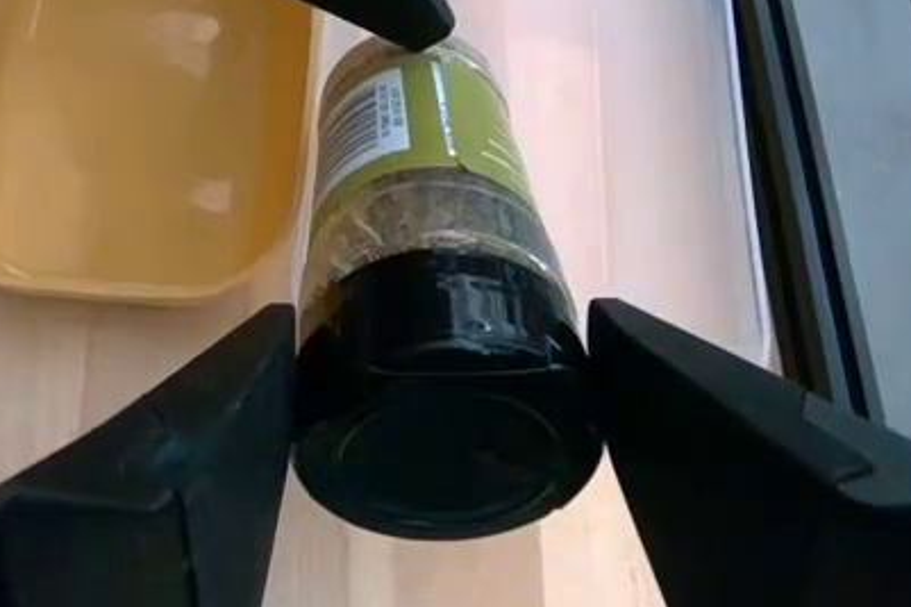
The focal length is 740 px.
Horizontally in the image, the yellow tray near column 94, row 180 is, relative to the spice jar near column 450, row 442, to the left.
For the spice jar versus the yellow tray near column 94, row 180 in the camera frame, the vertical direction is down.
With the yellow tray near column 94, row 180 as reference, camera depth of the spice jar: closer.
